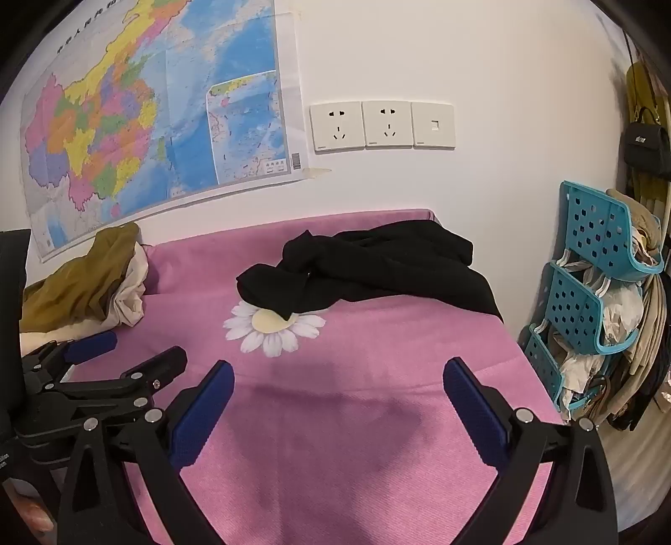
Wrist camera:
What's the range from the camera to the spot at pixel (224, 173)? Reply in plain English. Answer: The estimated depth of the spot at pixel (224, 173) from the camera is 40.4cm.
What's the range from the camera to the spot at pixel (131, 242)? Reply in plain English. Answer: The estimated depth of the spot at pixel (131, 242) from the camera is 37.6cm.
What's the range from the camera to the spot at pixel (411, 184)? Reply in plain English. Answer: The estimated depth of the spot at pixel (411, 184) from the camera is 44.7cm.
